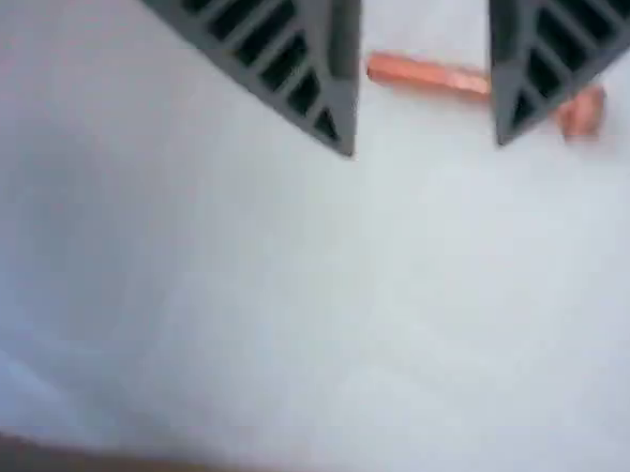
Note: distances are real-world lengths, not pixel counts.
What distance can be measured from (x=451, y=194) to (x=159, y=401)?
24.5 cm

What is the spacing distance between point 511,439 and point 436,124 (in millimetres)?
232

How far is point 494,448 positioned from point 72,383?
278 millimetres

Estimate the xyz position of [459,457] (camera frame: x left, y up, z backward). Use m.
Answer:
(-0.097, -0.150, -0.326)

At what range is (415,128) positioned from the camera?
36.4 cm

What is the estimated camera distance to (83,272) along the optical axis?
31.0 cm

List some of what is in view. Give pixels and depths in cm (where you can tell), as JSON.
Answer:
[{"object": "white foam sheet", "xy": [304, 323], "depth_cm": 32.6}, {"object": "copper-coloured metal bolt", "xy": [426, 77]}]

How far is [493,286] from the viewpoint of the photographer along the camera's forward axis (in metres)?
0.35

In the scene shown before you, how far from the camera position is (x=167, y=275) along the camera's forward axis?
0.32m

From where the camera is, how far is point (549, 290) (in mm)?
357

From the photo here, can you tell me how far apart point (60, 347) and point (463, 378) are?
26.3 centimetres

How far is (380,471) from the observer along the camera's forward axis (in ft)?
1.03

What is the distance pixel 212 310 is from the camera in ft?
1.04

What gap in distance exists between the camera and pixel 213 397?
30.6 centimetres

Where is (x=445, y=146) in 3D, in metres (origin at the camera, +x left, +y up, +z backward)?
(-0.098, 0.068, -0.362)
